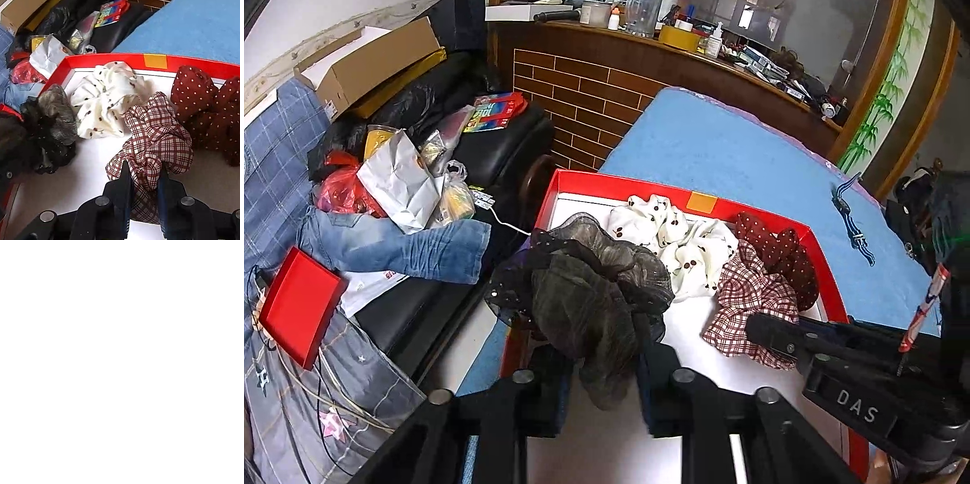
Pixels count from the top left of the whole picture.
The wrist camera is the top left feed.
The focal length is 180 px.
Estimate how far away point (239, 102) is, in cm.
13.0
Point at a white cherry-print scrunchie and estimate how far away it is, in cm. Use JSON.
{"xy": [109, 99], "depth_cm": 13.6}
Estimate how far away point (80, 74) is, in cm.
22.7
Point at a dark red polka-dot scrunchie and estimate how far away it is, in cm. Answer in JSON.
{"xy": [226, 114], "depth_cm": 12.1}
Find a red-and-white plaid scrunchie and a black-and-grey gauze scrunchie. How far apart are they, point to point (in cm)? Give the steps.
Red-and-white plaid scrunchie: at (158, 137), depth: about 12.1 cm
Black-and-grey gauze scrunchie: at (47, 128), depth: about 14.0 cm
Gap in the image plane: about 9.2 cm
Depth gap = 14.0 - 12.1 = 1.9 cm
Total distance = sqrt(gap in the image plane^2 + depth gap^2) = sqrt(9.2^2 + 1.9^2) = 9.4 cm
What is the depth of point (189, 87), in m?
0.145
